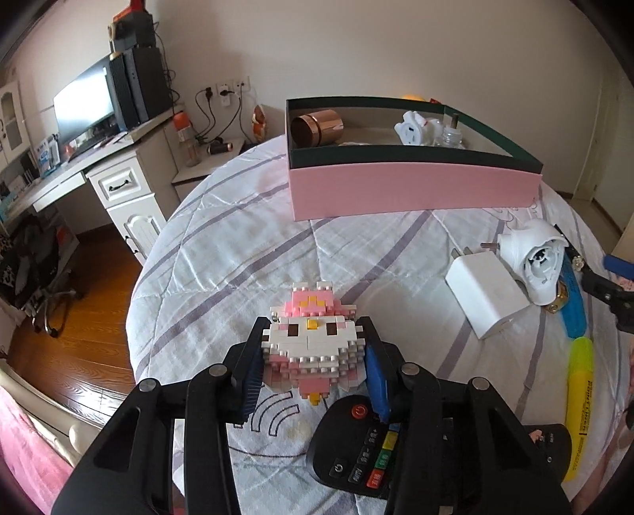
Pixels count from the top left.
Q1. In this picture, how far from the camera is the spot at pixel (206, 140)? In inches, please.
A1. 43.8

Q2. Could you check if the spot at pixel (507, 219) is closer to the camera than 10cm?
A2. no

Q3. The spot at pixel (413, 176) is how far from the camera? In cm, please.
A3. 16.9

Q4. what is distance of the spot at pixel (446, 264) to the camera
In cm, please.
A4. 14.9

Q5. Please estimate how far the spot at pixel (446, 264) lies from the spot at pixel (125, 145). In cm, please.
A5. 94.5

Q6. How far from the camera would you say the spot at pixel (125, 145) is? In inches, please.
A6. 23.3

